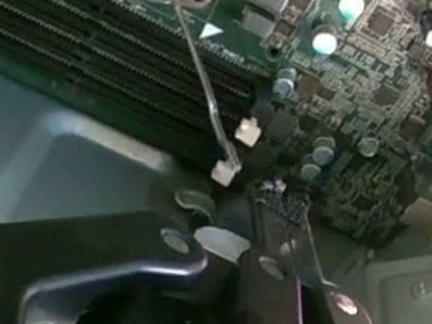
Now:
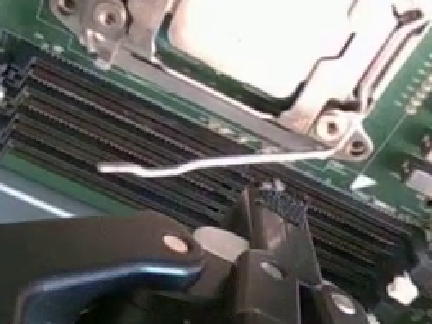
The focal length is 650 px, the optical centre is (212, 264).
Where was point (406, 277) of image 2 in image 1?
[253, 121]
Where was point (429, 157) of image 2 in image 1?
out of view
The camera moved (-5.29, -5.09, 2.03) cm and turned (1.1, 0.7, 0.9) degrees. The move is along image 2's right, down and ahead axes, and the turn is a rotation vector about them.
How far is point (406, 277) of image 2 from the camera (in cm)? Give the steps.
In image 1: (253, 121)
Lens distortion: small
With the camera's turn undone = (253, 121) rotated by (-1.1, -0.7, -0.9) degrees = (243, 134)
Shift in x = 243 - 406 = -163 px
Pixels from centre = 243 - 212 = 31 px
Depth = (focal length × move right - pixels from centre × move ahead) / shift = (650 × (-5.29) - 31 × 2.03) / (-163) = (-3438.5 - 62.93) / (-163) = -3501.43 / (-163) = 21.5 cm
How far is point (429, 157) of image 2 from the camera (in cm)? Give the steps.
In image 1: out of view, so can't triangulate
Depth by eye ≈ 19.0 cm
